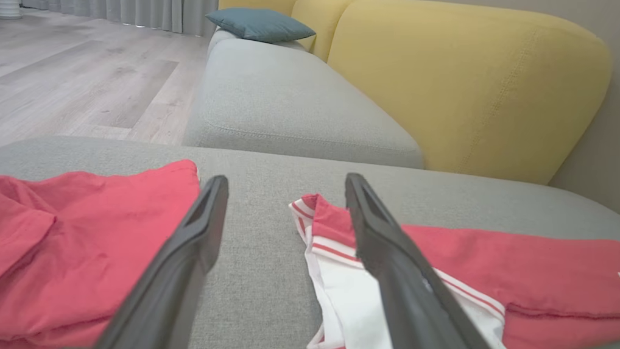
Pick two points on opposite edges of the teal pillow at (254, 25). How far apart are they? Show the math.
Physical size ≈ 56.3 cm
Edge pixels: (213, 23), (310, 28)
Size in pixels = sqrt((310 - 213)^2 + (28 - 23)^2) = 97 px
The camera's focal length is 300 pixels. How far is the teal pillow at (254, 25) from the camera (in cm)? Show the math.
Distance from the camera = focal length * physical size / size in pixels = 300 * 56.3 / 97 = 174.1 cm
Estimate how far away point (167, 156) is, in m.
0.399
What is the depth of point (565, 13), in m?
0.758
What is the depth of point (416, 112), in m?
0.822
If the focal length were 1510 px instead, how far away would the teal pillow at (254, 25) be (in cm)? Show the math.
Distance from the camera = focal length * physical size / size in pixels = 1510 * 56.3 / 97 = 876.4 cm
